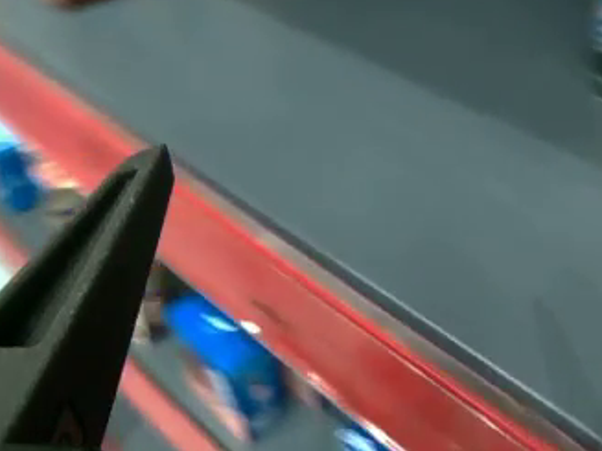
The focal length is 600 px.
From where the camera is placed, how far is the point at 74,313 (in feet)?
0.28

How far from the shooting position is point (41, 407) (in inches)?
2.97

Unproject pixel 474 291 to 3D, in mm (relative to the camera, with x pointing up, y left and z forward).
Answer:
(-26, -69, 235)

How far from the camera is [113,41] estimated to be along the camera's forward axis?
374 mm

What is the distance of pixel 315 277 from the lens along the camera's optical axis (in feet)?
0.85

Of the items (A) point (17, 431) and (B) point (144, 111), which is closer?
(A) point (17, 431)

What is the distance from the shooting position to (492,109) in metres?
0.31

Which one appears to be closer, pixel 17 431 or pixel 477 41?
pixel 17 431

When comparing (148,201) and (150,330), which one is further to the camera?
(150,330)

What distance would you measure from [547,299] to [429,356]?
5.2 cm

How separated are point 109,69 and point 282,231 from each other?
0.541 ft

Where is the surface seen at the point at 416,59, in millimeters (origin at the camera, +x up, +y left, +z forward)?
(99, -69, 345)

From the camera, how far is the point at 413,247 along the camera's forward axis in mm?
251

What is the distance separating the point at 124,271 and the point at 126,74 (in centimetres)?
27.7

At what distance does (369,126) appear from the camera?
1.005 ft

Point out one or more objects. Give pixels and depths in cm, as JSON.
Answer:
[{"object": "grey shelf", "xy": [385, 94], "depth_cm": 32.4}]

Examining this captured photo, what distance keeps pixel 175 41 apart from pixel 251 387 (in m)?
0.31

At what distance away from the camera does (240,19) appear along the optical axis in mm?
388
